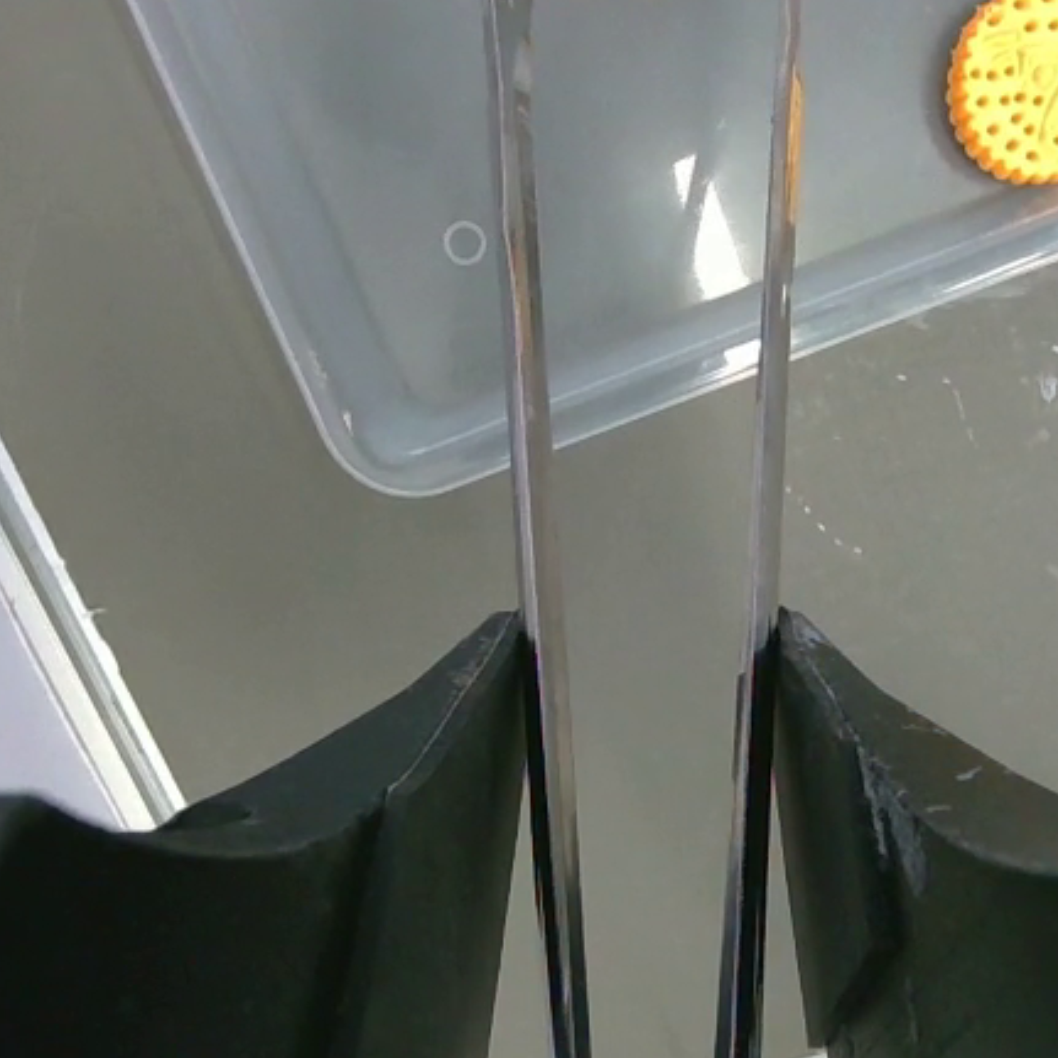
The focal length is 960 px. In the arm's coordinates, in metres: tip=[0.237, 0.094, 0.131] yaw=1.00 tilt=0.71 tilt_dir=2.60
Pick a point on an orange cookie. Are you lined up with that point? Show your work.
Orange cookie: pixel (1046, 77)
Going straight down, the gripper lands at: (664, 513)
Offset right in the image ≈ 0.094 m
Offset up in the image ≈ 0.109 m
Image right, in the arm's axes = (cos(yaw), sin(yaw)) = (cos(1.00), sin(1.00)) = (0.540, 0.841)
Image up, in the arm's axes = (-sin(yaw), cos(yaw)) = (-0.841, 0.540)
Move = offset right · image right + offset up · image up = 0.094 · (0.540, 0.841) + 0.109 · (-0.841, 0.540) = (-0.041, 0.138) m
New position = tip + move = (0.237, 0.094) + (-0.041, 0.138) = (0.196, 0.232) m
Distance to move = √((-0.041)² + 0.138²) = 0.144 m
Lined up (within 0.02 m)? 0.144 ≥ 0.02, so no
